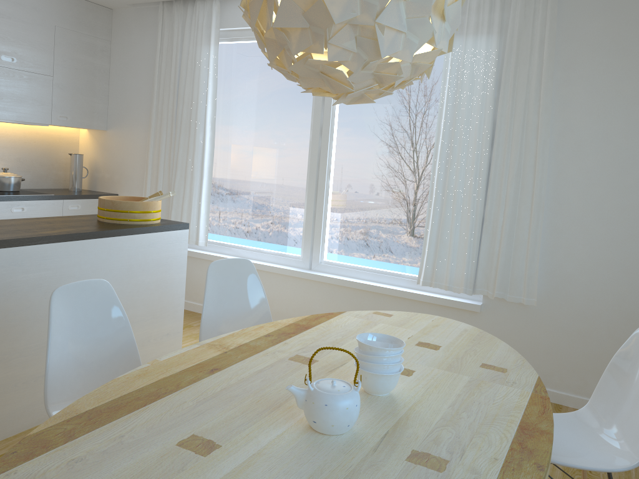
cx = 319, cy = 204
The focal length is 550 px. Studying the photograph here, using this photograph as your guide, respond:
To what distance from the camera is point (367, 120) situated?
4163 mm

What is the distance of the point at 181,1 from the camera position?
4.80 metres

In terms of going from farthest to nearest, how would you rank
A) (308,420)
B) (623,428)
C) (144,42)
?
(144,42) → (623,428) → (308,420)

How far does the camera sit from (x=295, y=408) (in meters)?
1.53

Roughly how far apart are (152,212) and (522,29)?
258cm

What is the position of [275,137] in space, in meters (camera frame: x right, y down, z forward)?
(-0.36, -0.55, 4.56)

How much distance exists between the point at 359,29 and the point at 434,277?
8.66ft

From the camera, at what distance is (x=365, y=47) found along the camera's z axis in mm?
1390

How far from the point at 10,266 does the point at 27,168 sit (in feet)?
9.62

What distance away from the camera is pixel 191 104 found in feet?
15.6

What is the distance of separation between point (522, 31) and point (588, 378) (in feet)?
7.23

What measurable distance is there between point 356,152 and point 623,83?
5.96ft

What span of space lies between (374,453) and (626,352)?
1.32 meters

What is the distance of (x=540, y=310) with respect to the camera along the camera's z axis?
354 cm

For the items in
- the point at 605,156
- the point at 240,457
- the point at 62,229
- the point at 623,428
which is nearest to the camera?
the point at 240,457

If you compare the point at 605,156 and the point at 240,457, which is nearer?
the point at 240,457

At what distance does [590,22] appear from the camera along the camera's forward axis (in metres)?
3.35

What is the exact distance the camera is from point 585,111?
11.1 ft

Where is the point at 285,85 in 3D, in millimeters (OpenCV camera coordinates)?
(-277, -969, 4498)

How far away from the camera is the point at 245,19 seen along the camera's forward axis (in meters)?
1.64

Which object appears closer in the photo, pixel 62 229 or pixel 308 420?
pixel 308 420

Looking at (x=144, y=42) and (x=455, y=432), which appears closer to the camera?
(x=455, y=432)

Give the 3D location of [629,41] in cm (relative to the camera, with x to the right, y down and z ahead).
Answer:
(183, -96, 326)
